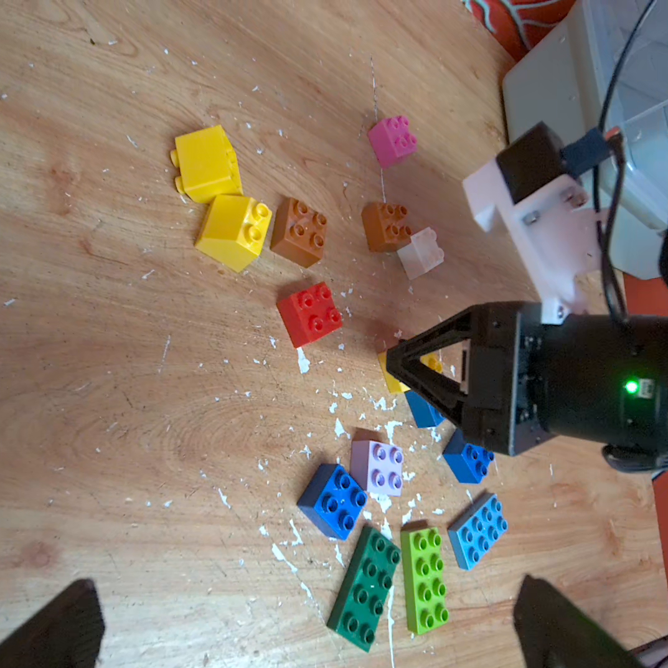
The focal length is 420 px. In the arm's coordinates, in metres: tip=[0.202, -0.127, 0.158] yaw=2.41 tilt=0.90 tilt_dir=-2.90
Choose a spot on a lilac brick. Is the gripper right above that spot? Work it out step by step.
Lilac brick: pixel (375, 457)
Going straight down, the gripper lands at: (136, 527)
Error right in the picture ≈ 0.148 m
Error up in the picture ≈ 0.033 m
Picture right, in the arm's axes = (cos(yaw), sin(yaw)) = (cos(2.41), sin(2.41)) = (-0.744, 0.668)
Picture up, in the arm's axes = (-sin(yaw), cos(yaw)) = (-0.668, -0.744)
Move = error right * picture right + error up * picture up = 0.148 * (-0.744, 0.668) + 0.033 * (-0.668, -0.744) = (-0.132, 0.074) m
Target = tip + move = (0.202, -0.127) + (-0.132, 0.074) = (0.070, -0.053) m
Distance to move = sqrt((-0.132)^2 + 0.074^2) = 0.151 m
Lined up (within 0.02 m)? 0.151 >= 0.02, so no
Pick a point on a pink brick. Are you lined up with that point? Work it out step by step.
Pink brick: pixel (391, 138)
Going straight down, the gripper lands at: (136, 527)
Error right in the picture ≈ 0.178 m
Error up in the picture ≈ 0.284 m
Picture right, in the arm's axes = (cos(yaw), sin(yaw)) = (cos(2.41), sin(2.41)) = (-0.744, 0.668)
Picture up, in the arm's axes = (-sin(yaw), cos(yaw)) = (-0.668, -0.744)
Move = error right * picture right + error up * picture up = 0.178 * (-0.744, 0.668) + 0.284 * (-0.668, -0.744) = (-0.322, -0.092) m
Target = tip + move = (0.202, -0.127) + (-0.322, -0.092) = (-0.120, -0.219) m
Distance to move = sqrt((-0.322)^2 + (-0.092)^2) = 0.335 m
Lined up (within 0.02 m)? 0.335 >= 0.02, so no
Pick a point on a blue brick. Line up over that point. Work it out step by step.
Blue brick: pixel (333, 499)
Going straight down, the gripper lands at: (136, 527)
Error right in the picture ≈ 0.110 m
Error up in the picture ≈ 0.010 m
Picture right, in the arm's axes = (cos(yaw), sin(yaw)) = (cos(2.41), sin(2.41)) = (-0.744, 0.668)
Picture up, in the arm's axes = (-sin(yaw), cos(yaw)) = (-0.668, -0.744)
Move = error right * picture right + error up * picture up = 0.110 * (-0.744, 0.668) + 0.010 * (-0.668, -0.744) = (-0.089, 0.066) m
Target = tip + move = (0.202, -0.127) + (-0.089, 0.066) = (0.113, -0.061) m
Distance to move = sqrt((-0.089)^2 + 0.066^2) = 0.111 m
Already lined up (within 0.02 m)? 0.111 >= 0.02, so no
